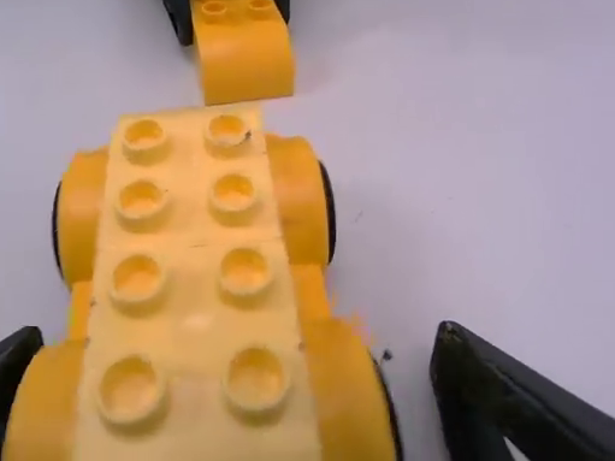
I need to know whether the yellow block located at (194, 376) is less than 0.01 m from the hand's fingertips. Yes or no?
No

